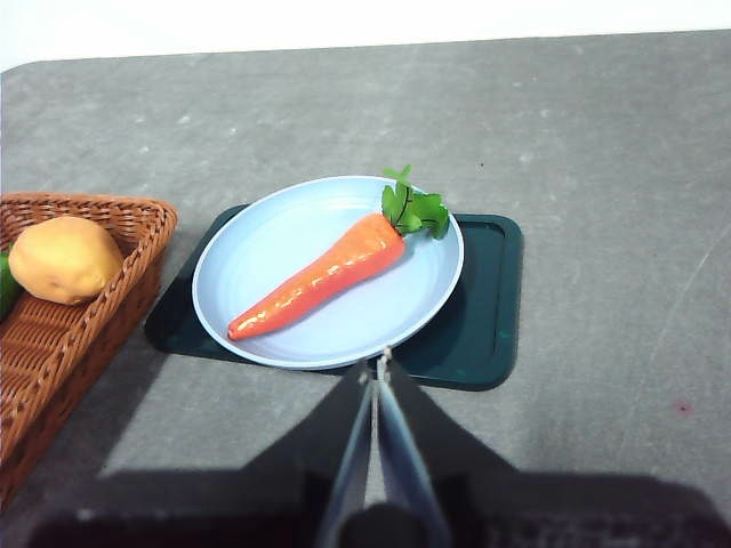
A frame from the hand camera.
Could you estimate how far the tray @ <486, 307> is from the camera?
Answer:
Approx. 0.352 m.
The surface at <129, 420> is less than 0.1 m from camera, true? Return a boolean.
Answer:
False
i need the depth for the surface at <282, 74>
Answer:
Approx. 0.672 m.
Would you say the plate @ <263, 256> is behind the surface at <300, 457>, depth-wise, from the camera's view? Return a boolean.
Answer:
True
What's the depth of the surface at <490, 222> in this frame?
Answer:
Approx. 0.407 m.
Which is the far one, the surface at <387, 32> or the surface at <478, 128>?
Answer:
The surface at <387, 32>.
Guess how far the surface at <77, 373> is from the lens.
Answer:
Approx. 0.322 m.
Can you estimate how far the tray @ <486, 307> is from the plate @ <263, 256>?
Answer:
Approx. 0.178 m.
